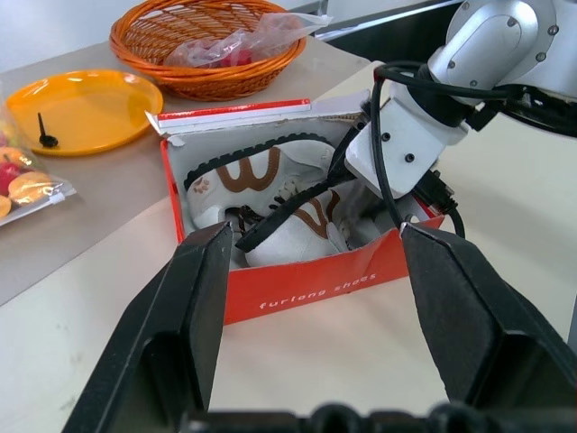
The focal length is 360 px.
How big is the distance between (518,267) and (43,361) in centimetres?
38.6

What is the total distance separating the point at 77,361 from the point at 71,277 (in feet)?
0.26

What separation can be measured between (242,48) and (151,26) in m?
0.18

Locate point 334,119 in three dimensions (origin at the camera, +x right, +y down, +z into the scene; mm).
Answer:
(40, -90, 316)

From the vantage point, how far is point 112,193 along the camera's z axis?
0.36m

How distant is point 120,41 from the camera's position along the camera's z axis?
1.519 ft

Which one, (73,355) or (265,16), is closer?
(73,355)

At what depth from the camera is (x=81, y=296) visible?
0.28 metres

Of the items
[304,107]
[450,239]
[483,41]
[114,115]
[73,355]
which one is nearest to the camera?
[450,239]

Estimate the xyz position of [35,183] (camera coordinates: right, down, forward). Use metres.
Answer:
(-0.236, -0.035, 0.325)

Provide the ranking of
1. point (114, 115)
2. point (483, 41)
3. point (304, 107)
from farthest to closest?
1. point (114, 115)
2. point (304, 107)
3. point (483, 41)

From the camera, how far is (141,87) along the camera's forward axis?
47.5 cm

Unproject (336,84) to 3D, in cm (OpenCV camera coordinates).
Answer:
(7.3, -21.1, 54.5)

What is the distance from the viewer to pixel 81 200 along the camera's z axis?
353mm

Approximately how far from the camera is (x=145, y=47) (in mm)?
526

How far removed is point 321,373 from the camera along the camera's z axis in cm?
23.4

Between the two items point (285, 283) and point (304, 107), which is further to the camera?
point (304, 107)

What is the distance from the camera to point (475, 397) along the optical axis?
0.222 feet

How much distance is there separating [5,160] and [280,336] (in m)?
0.30

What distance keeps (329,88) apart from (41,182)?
395 millimetres

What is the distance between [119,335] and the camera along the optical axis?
0.204 feet

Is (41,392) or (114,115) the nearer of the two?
(41,392)

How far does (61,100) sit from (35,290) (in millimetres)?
302
